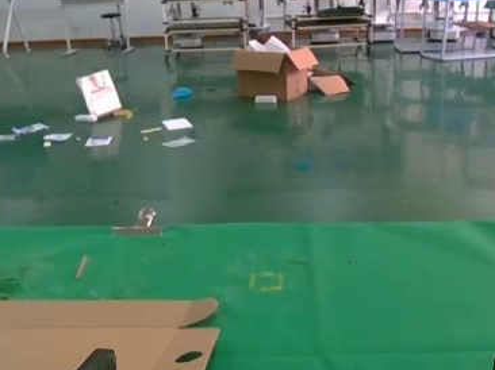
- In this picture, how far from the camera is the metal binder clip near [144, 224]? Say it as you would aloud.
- Eighty centimetres
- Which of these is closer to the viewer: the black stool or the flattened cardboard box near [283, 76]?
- The flattened cardboard box
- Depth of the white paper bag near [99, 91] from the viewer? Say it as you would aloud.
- Four hundred three centimetres
